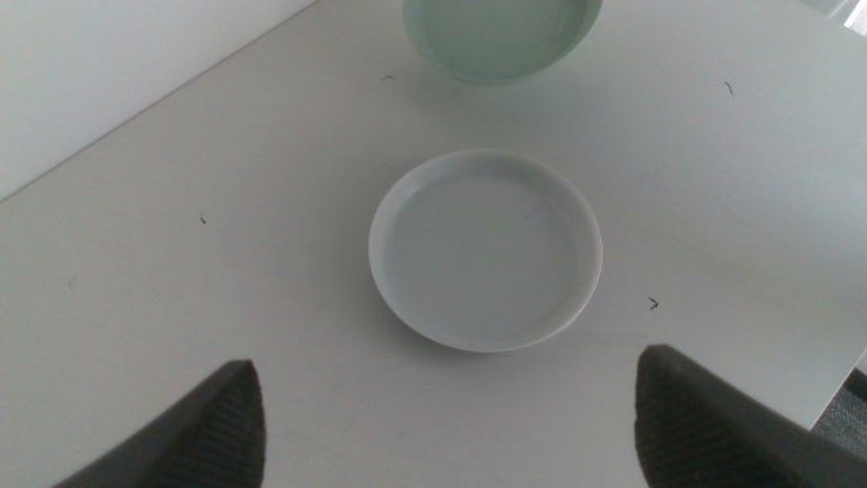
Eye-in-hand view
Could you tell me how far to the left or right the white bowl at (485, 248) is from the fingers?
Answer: right: 4.2 cm
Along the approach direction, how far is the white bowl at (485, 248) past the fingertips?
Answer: 39.2 cm
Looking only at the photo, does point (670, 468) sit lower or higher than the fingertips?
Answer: lower
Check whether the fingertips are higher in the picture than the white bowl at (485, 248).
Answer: no
